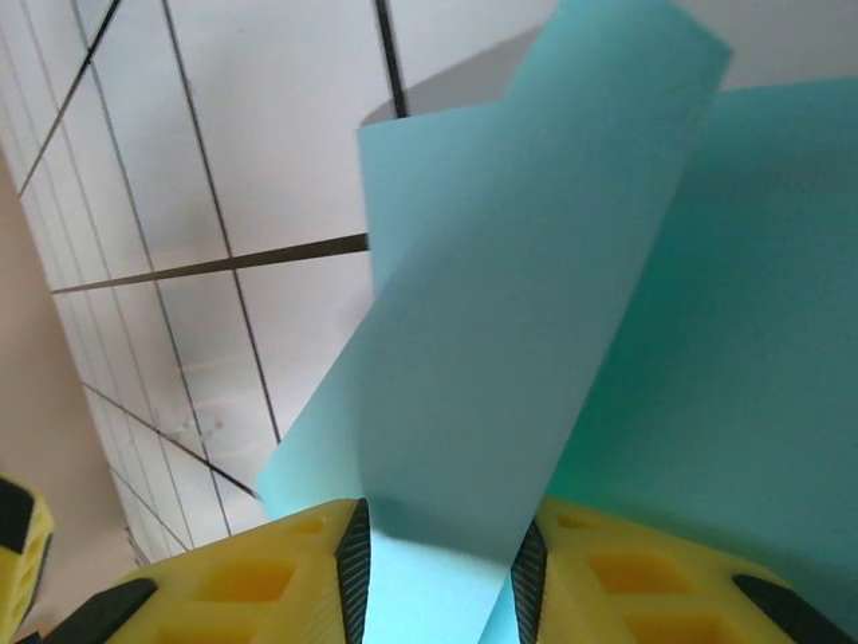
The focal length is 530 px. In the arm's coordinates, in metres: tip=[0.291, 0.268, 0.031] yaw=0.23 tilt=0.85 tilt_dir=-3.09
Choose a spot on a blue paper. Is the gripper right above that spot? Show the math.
Blue paper: pixel (451, 396)
Where the gripper would land: (440, 523)
Gap right in the picture ≈ 0.002 m
Gap up in the picture ≈ 0.024 m
Picture right, in the arm's axes = (cos(yaw), sin(yaw)) = (cos(0.23), sin(0.23)) = (0.974, 0.228)
Picture up, in the arm's axes = (-sin(yaw), cos(yaw)) = (-0.228, 0.974)
Move = gap right × picture right + gap up × picture up = 0.002 × (0.974, 0.228) + 0.024 × (-0.228, 0.974) = (-0.004, 0.024) m
Goal = tip + move = (0.291, 0.268) + (-0.004, 0.024) = (0.287, 0.292) m
Distance to move = √((-0.004)² + 0.024²) = 0.024 m
Lined up (within 0.02 m)? 0.024 ≥ 0.02, so no
